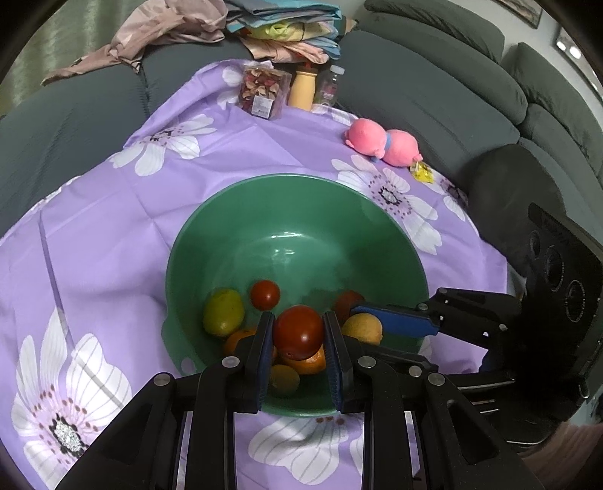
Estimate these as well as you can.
distance point (294, 289) to point (368, 224) (cm) ... 9.9
farther one between point (328, 233) and point (225, 288) ... point (328, 233)
point-to-point distance point (193, 403)–point (225, 288) (cm) ... 15.0
